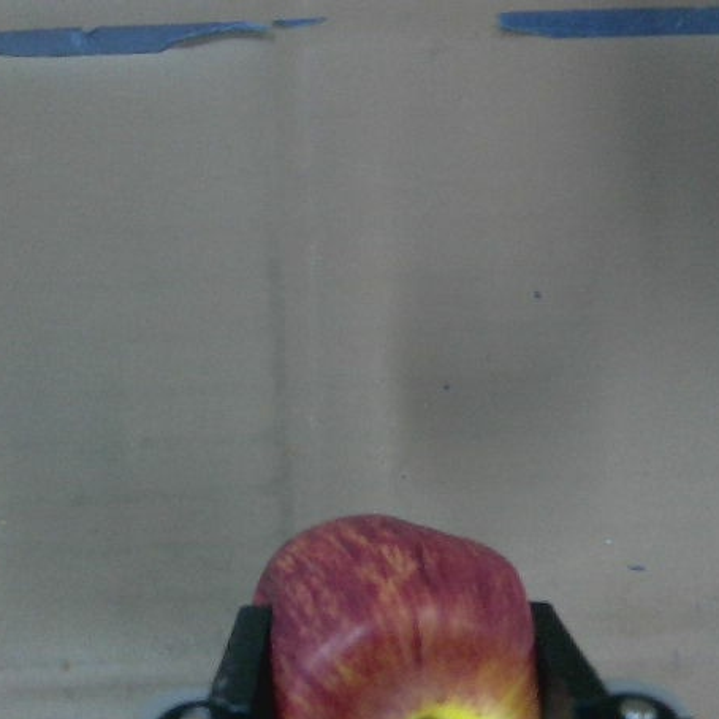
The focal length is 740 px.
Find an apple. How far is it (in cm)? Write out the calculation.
Position in the image: (404, 648)
Edge pixels: (271, 637), (532, 637)
Span in pixels = 532 - 271 = 261 px
True span ≈ 5.0 cm
Distance from the camera = focal length × true span / span in pixels = 740 × 5.0 / 261 = 14.2 cm
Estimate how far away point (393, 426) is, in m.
0.276
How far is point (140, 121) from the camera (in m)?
0.265
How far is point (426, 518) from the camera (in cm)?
27.9
